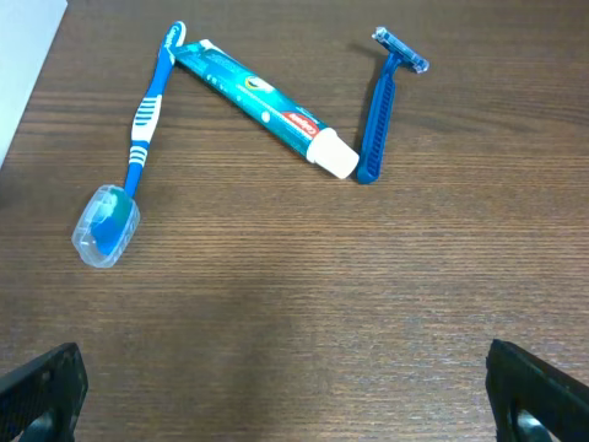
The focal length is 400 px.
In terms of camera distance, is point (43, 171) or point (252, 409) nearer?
point (252, 409)

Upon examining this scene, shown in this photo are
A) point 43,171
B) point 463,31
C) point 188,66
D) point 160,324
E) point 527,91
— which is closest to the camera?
point 160,324

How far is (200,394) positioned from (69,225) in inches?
4.40

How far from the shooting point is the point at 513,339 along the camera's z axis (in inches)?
7.57

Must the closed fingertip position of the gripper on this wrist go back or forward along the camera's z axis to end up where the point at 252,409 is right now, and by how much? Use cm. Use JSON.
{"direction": "forward", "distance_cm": 7.3}

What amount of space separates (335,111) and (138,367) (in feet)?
0.614

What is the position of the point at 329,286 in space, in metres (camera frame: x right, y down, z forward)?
(0.017, 0.032, 0.198)

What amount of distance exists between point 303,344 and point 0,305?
0.472 feet

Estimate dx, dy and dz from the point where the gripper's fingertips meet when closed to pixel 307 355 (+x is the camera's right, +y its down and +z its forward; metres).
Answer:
(0.010, 0.026, 0.086)

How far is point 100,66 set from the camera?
0.264 m

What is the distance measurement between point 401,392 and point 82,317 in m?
0.149

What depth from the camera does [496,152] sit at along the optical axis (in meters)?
0.250

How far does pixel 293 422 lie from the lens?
16.7 centimetres

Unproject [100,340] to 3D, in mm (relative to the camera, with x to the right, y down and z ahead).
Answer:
(-88, 54, 176)

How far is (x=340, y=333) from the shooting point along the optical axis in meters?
0.187

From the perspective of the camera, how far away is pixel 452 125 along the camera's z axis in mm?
259

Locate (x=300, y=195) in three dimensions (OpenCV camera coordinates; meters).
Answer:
(0.003, -0.014, 0.223)

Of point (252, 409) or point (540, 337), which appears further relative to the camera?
point (540, 337)

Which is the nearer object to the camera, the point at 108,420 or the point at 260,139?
the point at 108,420

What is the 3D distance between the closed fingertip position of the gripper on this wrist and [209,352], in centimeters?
9.3

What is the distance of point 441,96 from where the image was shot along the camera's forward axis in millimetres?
272

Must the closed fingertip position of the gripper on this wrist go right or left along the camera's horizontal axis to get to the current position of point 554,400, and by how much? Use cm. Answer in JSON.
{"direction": "right", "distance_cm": 5.2}

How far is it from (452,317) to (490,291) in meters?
0.026

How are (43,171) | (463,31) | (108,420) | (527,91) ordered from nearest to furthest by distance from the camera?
(108,420) < (43,171) < (527,91) < (463,31)

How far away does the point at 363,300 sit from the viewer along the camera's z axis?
19.6 cm

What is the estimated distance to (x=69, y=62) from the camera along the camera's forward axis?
265 mm

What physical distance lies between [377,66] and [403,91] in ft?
0.092
